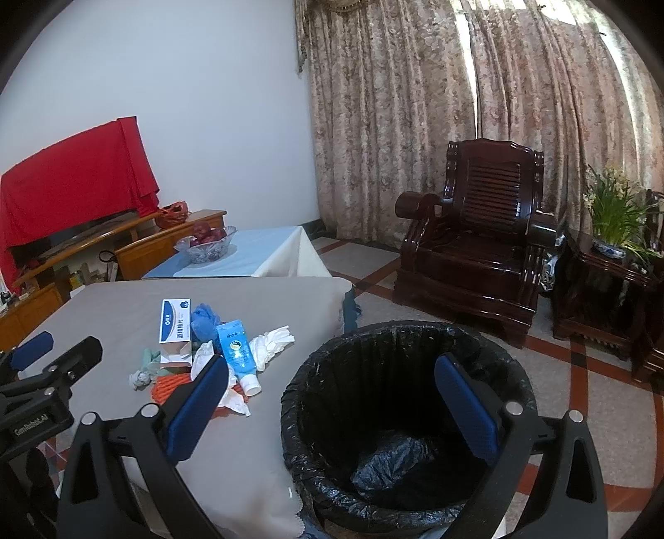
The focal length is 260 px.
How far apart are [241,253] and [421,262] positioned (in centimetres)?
87.1

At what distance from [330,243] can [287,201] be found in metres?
0.622

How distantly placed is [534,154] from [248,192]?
2314 millimetres

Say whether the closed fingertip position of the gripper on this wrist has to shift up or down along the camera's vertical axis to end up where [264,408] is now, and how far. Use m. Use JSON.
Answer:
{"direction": "down", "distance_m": 0.142}

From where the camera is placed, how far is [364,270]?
192.4cm

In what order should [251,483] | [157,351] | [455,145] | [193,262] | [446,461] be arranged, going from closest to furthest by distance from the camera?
[251,483] → [446,461] → [157,351] → [193,262] → [455,145]

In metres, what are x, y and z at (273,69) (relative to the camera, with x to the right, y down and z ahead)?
(-0.593, -2.160, 1.848)

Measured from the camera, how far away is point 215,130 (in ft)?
5.595

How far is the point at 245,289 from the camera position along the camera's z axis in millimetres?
662

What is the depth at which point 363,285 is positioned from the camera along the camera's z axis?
1.705m

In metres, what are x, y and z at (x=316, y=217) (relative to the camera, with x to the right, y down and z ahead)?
(-0.190, -0.756, 2.882)

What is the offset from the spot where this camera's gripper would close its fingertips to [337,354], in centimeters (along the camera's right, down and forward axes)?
(0.7, 7.5, 25.9)

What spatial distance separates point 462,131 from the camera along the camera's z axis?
148.3 centimetres

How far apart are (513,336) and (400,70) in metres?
2.115

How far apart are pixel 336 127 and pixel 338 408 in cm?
244.7

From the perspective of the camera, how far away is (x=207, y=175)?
5.895 ft

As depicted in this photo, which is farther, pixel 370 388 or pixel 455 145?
pixel 455 145

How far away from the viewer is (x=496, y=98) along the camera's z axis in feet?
3.696

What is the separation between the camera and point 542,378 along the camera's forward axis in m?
0.775

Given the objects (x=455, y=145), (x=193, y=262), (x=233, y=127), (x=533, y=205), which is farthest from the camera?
(x=233, y=127)

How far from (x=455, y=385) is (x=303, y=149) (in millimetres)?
2825

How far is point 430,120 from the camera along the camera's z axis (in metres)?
1.587

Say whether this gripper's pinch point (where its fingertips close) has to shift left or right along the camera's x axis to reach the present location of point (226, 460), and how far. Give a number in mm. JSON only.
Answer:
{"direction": "left", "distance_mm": 133}

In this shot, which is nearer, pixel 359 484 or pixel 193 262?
pixel 359 484

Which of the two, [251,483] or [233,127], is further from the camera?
[233,127]

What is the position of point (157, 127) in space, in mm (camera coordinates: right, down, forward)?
(-1320, -1176, 1319)

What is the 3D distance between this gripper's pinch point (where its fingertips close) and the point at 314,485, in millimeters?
167
